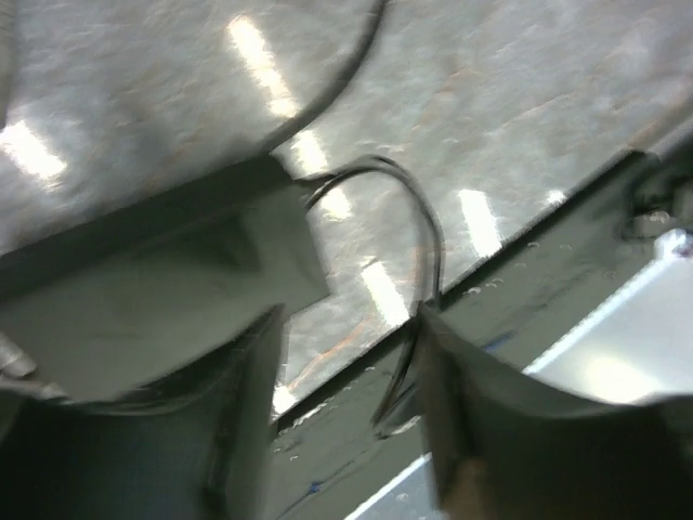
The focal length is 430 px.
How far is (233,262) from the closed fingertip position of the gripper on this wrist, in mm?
46

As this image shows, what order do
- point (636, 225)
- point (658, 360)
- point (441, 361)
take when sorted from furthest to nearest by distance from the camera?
point (658, 360), point (636, 225), point (441, 361)

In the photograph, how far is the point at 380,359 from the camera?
0.267 meters

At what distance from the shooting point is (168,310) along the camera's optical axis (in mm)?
150

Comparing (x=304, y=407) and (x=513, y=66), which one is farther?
(x=304, y=407)

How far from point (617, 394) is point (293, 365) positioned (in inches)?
15.36

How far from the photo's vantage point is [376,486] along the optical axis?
0.323m

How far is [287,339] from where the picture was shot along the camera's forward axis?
9.01 inches

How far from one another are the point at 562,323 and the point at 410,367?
5.82 inches

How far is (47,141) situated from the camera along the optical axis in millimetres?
147

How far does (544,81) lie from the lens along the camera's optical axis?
0.236m

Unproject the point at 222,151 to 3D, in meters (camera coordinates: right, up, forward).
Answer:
(-0.054, 0.045, 0.175)

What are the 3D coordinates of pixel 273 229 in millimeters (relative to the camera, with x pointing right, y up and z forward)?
(-29, 12, 156)

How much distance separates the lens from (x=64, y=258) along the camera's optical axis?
0.449 feet

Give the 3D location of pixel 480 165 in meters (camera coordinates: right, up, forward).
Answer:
(0.072, 0.055, 0.241)

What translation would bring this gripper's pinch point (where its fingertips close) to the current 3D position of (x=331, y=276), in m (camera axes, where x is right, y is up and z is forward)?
(-0.009, 0.010, 0.076)

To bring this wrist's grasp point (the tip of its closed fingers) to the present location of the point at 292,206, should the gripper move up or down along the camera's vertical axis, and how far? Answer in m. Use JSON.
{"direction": "up", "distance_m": 0.039}

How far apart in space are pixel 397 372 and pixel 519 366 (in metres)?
0.123

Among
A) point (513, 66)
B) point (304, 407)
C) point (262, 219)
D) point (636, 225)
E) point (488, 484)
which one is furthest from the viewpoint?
point (636, 225)

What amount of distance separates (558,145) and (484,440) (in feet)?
0.807

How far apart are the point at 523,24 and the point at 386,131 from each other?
93 mm

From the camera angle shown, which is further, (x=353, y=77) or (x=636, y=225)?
(x=636, y=225)

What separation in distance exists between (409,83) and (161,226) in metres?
0.130

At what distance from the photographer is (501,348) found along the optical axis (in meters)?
0.321

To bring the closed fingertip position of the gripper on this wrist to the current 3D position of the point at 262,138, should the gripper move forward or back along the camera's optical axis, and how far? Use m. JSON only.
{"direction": "forward", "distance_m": 0.031}

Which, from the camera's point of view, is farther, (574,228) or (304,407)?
(574,228)

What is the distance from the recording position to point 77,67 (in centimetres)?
14.2
